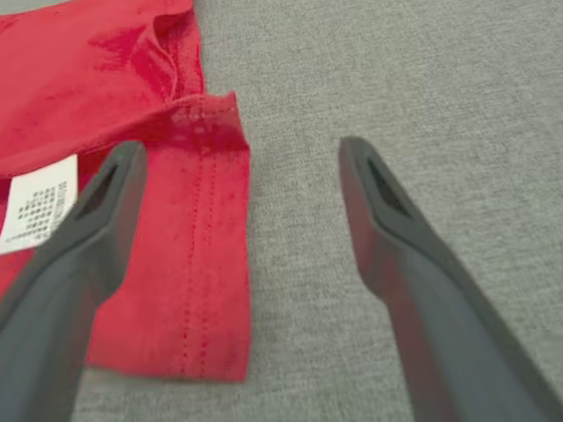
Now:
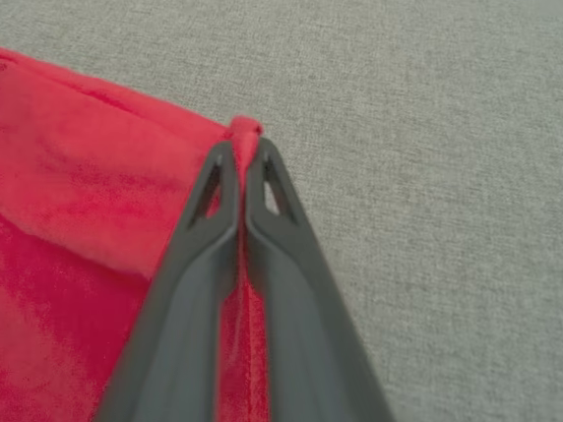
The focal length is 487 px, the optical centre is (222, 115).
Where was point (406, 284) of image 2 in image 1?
[297, 51]
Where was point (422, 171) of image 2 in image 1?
[296, 1]
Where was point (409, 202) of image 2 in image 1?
[291, 17]
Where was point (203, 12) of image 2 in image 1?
out of view
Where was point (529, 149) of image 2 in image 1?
out of view
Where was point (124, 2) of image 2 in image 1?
out of view
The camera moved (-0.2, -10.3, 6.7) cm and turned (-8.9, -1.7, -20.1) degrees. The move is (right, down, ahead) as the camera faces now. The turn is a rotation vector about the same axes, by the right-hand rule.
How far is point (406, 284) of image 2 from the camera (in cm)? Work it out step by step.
Match in image 1: (297, 51)
Lens distortion: small
Without the rotation = (297, 51) rotated by (8.9, 1.7, 20.1) degrees = (345, 7)
Shift in y = 7 - 284 = -277 px
Pixels from centre = 7 - 115 = -108 px
Depth = (focal length × move down - pixels from centre × move ahead) / shift = (487 × (-10.3) - (-108) × 6.7) / (-277) = (-5016.1 - (-723.6)) / (-277) = -4292.5 / (-277) = 15.5 cm
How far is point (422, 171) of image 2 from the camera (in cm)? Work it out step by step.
Match in image 1: (296, 1)
Lens distortion: small
Without the rotation = (296, 1) rotated by (8.9, 1.7, 20.1) degrees = (364, -44)
Shift in y = -44 - 171 = -215 px
Pixels from centre = -44 - 115 = -159 px
Depth = (focal length × move down - pixels from centre × move ahead) / shift = (487 × (-10.3) - (-159) × 6.7) / (-215) = (-5016.1 - (-1065.3)) / (-215) = -3950.8 / (-215) = 18.4 cm
